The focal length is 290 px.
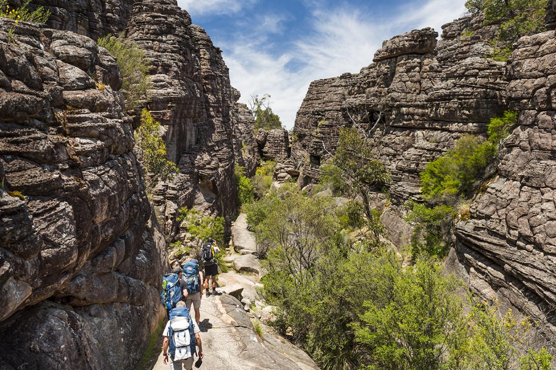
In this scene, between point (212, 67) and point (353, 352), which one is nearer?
point (353, 352)

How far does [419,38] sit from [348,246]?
2121 centimetres

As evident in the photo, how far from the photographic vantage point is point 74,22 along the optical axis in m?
26.5

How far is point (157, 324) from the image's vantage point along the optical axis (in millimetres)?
9711

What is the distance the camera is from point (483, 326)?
29.4ft

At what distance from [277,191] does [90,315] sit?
141 ft

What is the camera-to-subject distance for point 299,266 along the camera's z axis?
2029 centimetres

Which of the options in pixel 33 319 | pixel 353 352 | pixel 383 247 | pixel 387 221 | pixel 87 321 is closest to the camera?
pixel 33 319

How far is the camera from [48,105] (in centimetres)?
659

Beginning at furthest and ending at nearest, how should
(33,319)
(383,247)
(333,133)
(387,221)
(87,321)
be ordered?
(333,133) > (387,221) > (383,247) > (87,321) > (33,319)

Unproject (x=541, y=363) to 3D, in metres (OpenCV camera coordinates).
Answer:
(6.87, 4.65, 7.59)

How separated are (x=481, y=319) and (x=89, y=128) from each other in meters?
12.6

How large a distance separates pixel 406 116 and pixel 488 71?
23.4 ft

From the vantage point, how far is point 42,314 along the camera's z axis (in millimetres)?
5950

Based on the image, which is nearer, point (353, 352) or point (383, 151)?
point (353, 352)

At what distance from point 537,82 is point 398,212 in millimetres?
13161

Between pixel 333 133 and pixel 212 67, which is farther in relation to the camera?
pixel 333 133

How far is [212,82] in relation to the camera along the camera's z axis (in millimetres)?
36733

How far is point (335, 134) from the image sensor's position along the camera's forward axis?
43435 millimetres

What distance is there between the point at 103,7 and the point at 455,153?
38.1 metres

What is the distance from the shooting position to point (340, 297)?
49.5 ft

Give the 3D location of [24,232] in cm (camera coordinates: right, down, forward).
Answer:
(-441, 82, 511)

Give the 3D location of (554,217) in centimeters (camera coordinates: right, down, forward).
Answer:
(1204, 139, 1269)
